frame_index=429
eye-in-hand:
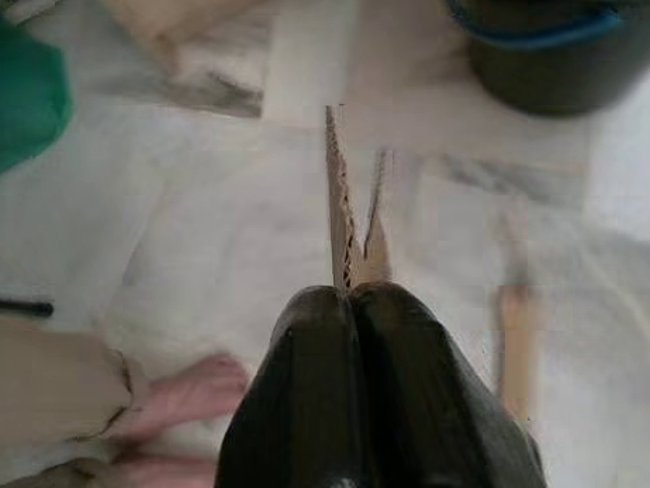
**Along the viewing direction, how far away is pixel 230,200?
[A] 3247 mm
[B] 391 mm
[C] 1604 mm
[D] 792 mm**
[D] 792 mm

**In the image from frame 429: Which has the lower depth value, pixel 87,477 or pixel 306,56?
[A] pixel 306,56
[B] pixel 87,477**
[B] pixel 87,477

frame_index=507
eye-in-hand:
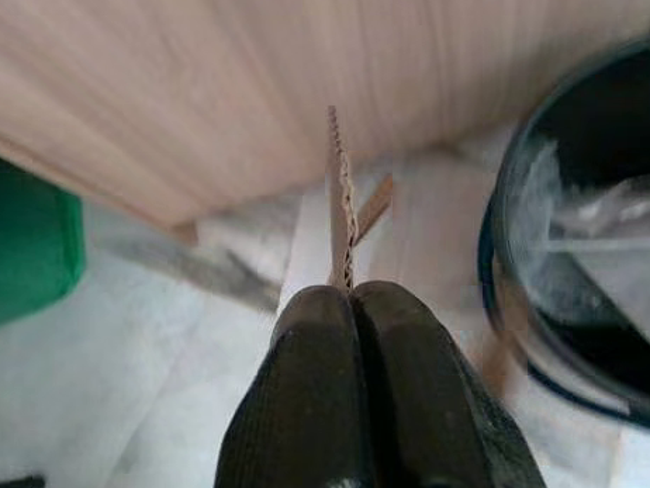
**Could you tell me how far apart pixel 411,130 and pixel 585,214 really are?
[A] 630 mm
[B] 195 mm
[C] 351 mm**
[B] 195 mm

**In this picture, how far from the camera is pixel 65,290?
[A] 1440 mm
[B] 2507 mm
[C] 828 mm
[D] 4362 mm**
[C] 828 mm

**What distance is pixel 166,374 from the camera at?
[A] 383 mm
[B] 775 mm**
[B] 775 mm

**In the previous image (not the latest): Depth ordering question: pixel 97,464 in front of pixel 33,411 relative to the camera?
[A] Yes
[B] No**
[B] No

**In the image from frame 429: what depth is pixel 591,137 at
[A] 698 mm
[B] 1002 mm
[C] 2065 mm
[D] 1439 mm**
[A] 698 mm

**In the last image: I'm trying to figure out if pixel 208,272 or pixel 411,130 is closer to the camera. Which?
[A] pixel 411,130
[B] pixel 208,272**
[A] pixel 411,130

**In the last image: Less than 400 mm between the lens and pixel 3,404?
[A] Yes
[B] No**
[B] No

